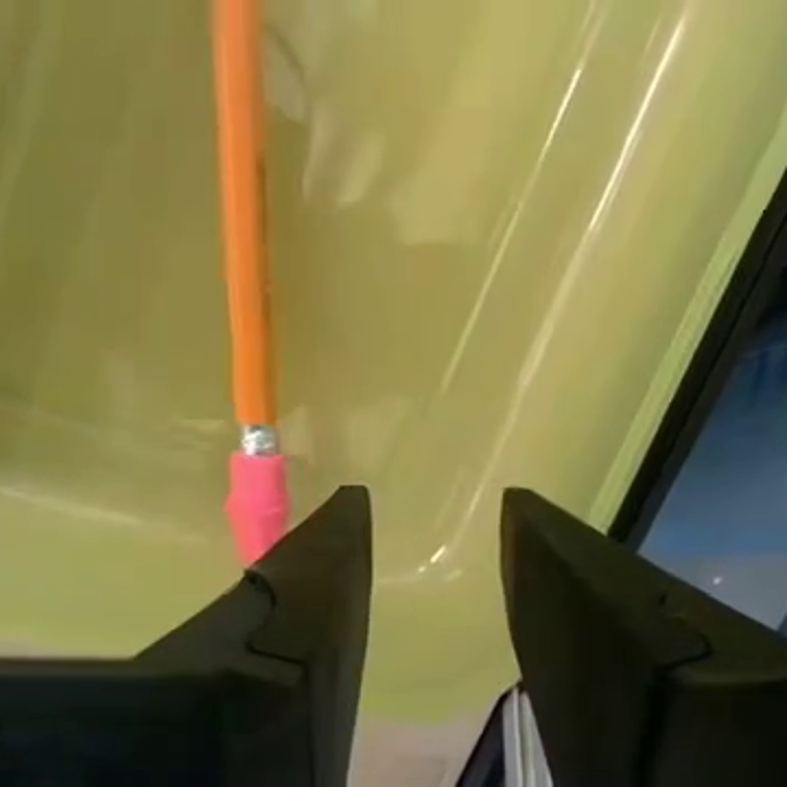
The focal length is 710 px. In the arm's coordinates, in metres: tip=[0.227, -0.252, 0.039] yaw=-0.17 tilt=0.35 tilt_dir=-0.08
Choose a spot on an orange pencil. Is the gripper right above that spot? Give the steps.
Orange pencil: pixel (243, 241)
Spot straight below the gripper: (338, 406)
Offset right in the image ~ -0.021 m
Offset up in the image ~ 0.039 m
Image right, in the arm's axes = (cos(yaw), sin(yaw)) = (cos(-0.17), sin(-0.17)) = (0.986, -0.169)
Image up, in the arm's axes = (-sin(yaw), cos(yaw)) = (0.169, 0.986)
Move = offset right * image right + offset up * image up = -0.021 * (0.986, -0.169) + 0.039 * (0.169, 0.986) = (-0.014, 0.042) m
New position = tip + move = (0.227, -0.252) + (-0.014, 0.042) = (0.213, -0.210) m
Distance to move = sqrt((-0.014)**2 + 0.042**2) = 0.044 m
Lined up (within 0.02 m)? 0.044 >= 0.02, so no
